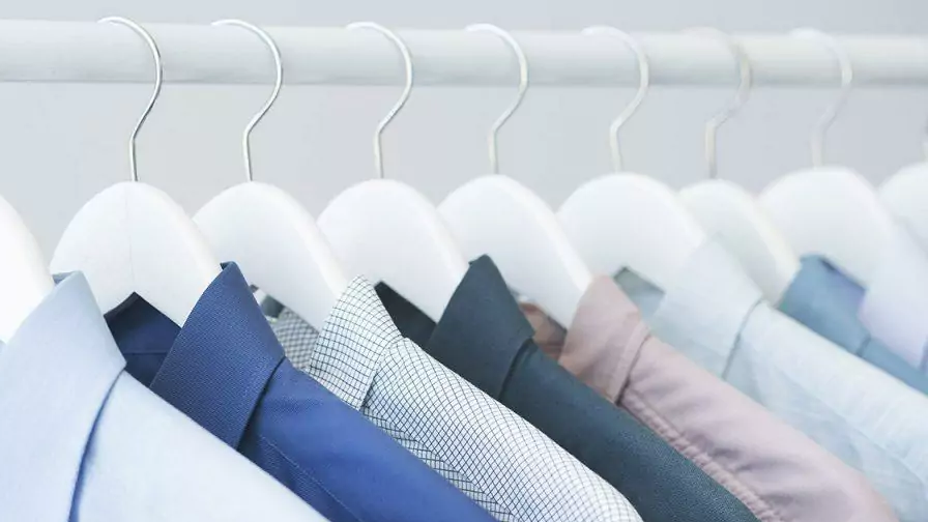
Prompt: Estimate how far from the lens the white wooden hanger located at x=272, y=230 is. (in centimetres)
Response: 97.7 centimetres

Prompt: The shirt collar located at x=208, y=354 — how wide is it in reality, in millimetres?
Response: 65 millimetres

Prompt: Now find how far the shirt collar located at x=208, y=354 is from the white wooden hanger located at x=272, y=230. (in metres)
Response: 0.120 metres

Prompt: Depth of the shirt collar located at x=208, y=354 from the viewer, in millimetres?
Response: 874 millimetres

